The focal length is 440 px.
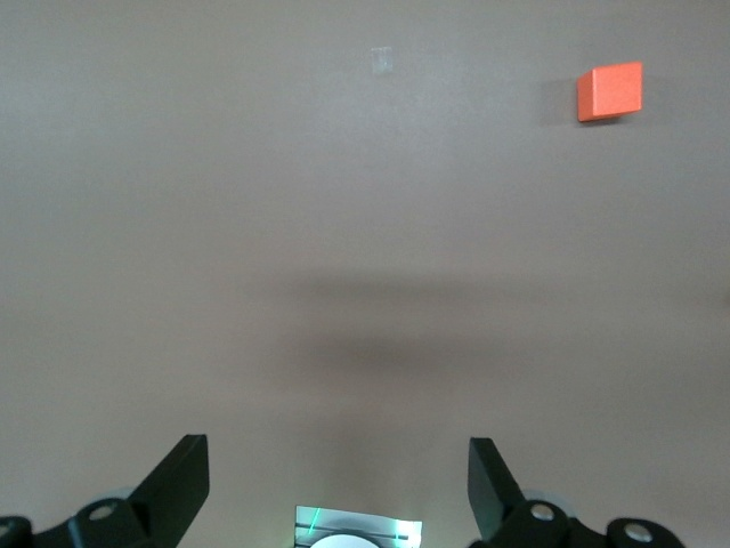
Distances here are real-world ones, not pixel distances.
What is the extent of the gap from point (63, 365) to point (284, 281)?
385mm

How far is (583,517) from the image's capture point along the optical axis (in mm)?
641

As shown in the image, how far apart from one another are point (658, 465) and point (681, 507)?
76 mm

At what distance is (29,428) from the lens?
70.8 centimetres

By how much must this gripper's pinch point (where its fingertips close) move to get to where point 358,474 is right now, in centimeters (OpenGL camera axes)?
(-0.4, -23.2, -49.9)

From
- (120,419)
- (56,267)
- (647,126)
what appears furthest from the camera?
(120,419)

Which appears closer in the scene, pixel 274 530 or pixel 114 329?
pixel 114 329

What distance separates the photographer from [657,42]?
0.491 metres

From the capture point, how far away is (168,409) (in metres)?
0.672

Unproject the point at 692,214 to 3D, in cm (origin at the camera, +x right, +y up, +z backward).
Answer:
(39.2, 7.8, -52.9)

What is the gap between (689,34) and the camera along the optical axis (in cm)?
48.7

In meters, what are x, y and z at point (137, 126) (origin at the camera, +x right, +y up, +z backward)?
(-0.302, 0.199, -0.574)

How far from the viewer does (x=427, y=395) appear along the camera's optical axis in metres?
0.621

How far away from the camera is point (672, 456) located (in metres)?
0.604

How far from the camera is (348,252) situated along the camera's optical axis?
58.4 cm

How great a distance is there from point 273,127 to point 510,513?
53.4 cm

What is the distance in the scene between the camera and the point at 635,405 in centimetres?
59.3

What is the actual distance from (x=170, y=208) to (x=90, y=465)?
0.455 metres

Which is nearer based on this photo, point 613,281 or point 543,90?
point 543,90

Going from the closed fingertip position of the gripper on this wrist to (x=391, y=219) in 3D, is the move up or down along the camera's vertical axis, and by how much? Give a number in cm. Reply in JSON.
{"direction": "up", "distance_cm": 13.8}

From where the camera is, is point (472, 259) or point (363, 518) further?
point (363, 518)

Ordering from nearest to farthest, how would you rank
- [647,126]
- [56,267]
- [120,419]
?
[647,126] → [56,267] → [120,419]

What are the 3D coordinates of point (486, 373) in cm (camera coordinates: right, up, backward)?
(16.1, -13.0, -60.4)

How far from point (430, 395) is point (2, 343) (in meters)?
0.655

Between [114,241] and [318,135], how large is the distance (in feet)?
1.069

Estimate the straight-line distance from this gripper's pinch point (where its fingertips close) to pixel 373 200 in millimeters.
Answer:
433

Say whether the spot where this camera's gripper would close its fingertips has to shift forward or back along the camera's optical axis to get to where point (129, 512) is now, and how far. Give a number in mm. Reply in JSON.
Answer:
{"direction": "back", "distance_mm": 61}
